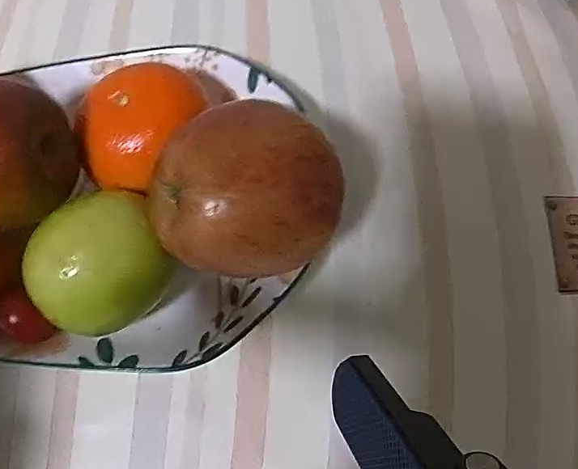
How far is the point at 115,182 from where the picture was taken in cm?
18.7

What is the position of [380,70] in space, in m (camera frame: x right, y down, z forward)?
(0.052, -0.085, 0.255)

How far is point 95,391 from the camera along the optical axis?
0.202m

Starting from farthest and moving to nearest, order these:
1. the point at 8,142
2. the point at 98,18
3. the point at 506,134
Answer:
the point at 98,18
the point at 506,134
the point at 8,142

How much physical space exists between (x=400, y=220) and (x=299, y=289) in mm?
56

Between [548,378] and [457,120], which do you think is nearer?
[548,378]

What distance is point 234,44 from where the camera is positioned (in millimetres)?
264

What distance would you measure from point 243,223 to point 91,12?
218 mm

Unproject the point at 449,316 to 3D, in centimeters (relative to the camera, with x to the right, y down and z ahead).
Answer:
(7.2, 3.5, 21.1)

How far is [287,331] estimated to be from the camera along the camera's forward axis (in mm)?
211

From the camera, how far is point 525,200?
0.750ft

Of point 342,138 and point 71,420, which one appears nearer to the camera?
point 71,420

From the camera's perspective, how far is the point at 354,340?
0.685 feet

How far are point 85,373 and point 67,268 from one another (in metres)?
0.068

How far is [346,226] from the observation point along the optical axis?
0.226m

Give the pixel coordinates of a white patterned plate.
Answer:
(231,313)

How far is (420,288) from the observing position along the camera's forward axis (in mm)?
216

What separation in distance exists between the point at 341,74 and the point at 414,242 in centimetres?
9.6
